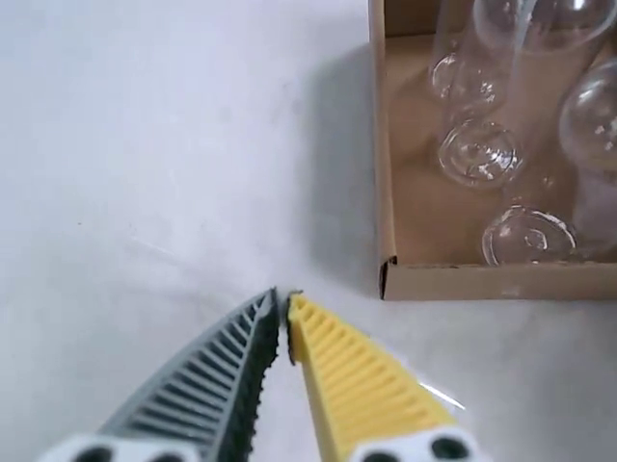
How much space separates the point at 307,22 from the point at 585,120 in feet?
0.53

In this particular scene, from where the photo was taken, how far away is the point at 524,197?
0.20 meters

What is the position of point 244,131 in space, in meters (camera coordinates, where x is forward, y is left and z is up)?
(0.234, 0.035, 0.055)

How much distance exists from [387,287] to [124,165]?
0.16 m

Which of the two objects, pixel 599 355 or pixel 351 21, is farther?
pixel 351 21

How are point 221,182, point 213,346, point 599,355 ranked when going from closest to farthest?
point 213,346
point 599,355
point 221,182

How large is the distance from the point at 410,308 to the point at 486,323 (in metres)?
0.03

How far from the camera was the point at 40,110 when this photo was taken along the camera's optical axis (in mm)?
260

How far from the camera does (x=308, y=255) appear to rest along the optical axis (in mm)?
200

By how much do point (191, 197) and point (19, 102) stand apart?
139 mm

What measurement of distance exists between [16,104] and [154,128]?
0.10 metres

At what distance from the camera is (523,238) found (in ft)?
0.62

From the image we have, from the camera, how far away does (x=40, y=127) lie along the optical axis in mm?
254

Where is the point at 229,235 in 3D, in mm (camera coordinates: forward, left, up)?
(209, 38, -1)

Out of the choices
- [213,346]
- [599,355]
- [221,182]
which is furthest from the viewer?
[221,182]

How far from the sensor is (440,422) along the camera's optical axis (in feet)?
0.27

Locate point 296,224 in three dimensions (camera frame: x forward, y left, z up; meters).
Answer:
(0.207, 0.006, 0.004)

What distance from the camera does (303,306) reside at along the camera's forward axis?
0.410 ft

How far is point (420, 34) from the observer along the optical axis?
0.24 meters

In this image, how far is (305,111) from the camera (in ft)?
0.77

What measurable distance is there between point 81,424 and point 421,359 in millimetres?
143

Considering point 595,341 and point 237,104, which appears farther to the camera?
point 237,104

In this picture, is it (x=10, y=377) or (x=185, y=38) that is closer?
(x=10, y=377)
